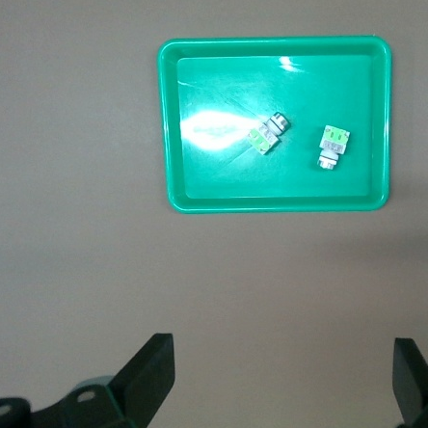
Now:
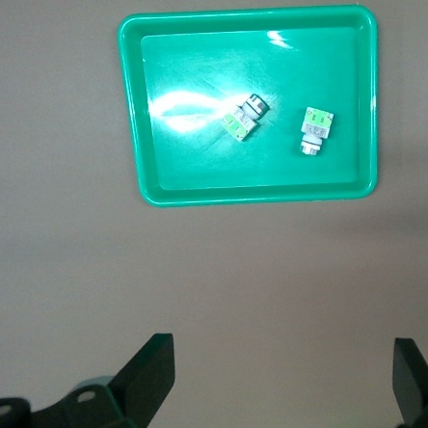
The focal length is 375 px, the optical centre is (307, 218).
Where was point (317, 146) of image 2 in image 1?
[334, 160]
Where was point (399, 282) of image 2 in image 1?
[407, 293]
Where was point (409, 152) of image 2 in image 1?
[418, 170]
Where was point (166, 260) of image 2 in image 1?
[187, 265]
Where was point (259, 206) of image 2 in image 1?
[278, 216]
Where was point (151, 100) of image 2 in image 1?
[183, 115]
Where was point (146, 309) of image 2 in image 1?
[165, 312]
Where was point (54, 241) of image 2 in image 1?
[84, 243]
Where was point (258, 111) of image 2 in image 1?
[281, 127]
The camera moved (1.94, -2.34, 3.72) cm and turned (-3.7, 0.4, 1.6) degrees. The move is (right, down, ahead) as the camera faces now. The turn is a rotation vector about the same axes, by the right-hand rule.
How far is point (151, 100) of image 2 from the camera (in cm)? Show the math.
Match in image 1: (183, 115)
Lens distortion: small
Without the rotation = (183, 115) rotated by (3.7, -0.4, -1.6) degrees = (174, 92)
Parallax in x = 174 - 151 = 23 px
Pixels from centre = 174 - 307 = -133 px
Depth = (focal length · move right - pixels from centre · move ahead) / parallax = (375 · 1.94 - (-133) · 3.72) / 23 = (727.5 - (-494.76)) / 23 = 1222.26 / 23 = 53.1 cm
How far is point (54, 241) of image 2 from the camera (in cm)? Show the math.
Match in image 1: (84, 243)
Lens distortion: small
Without the rotation = (84, 243) rotated by (3.7, -0.4, -1.6) degrees = (82, 225)
Parallax in x = 82 - 54 = 28 px
Pixels from centre = 82 - 307 = -225 px
Depth = (focal length · move right - pixels from centre · move ahead) / parallax = (375 · 1.94 - (-225) · 3.72) / 28 = (727.5 - (-837)) / 28 = 1564.5 / 28 = 55.9 cm
